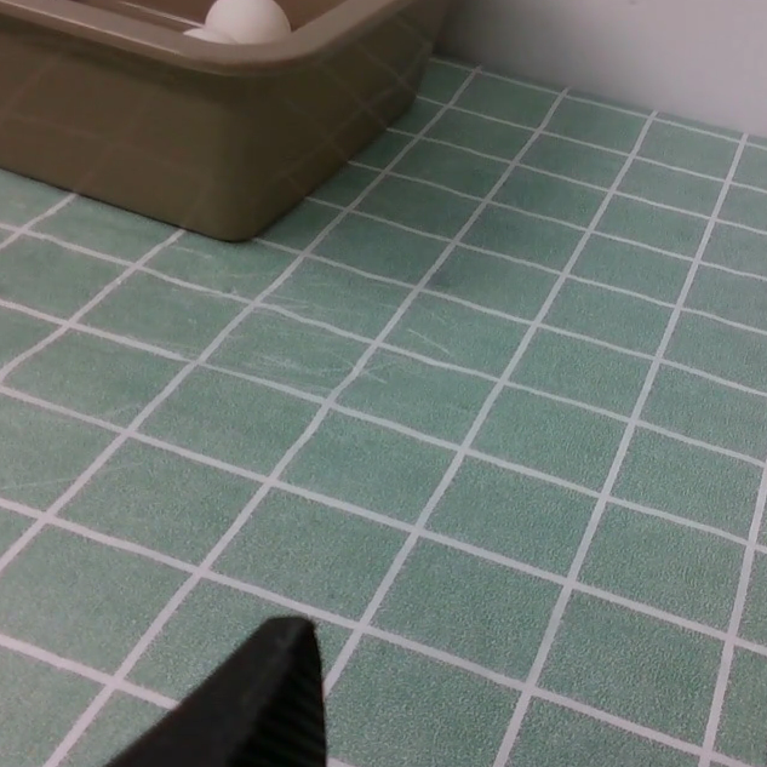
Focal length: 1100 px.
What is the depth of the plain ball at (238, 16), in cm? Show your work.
Real size: about 3.6 cm
Edge pixels: (207, 16), (285, 16)
Size in the image = 285 - 207 = 78 px
Depth = focal length * real size / size in the image = 1100 * 3.6 / 78 = 50.8 cm
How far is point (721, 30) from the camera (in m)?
0.55
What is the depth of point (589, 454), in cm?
36.3
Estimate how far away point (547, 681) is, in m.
0.29
